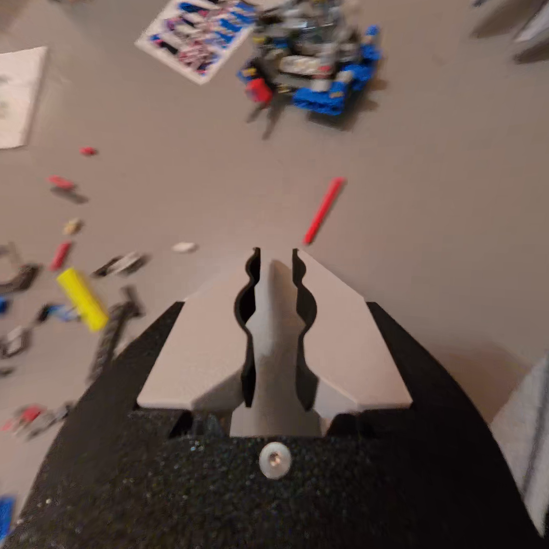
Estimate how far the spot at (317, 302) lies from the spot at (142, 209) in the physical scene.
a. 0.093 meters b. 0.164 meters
b. 0.164 meters

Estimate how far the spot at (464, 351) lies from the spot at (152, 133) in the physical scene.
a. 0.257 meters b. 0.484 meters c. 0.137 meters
a. 0.257 meters

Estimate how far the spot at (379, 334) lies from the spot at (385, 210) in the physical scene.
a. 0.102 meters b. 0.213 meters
a. 0.102 meters

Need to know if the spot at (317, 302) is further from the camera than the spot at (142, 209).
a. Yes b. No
b. No

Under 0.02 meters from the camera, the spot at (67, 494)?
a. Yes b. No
b. No

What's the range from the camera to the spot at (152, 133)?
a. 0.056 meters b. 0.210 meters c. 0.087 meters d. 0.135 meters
b. 0.210 meters

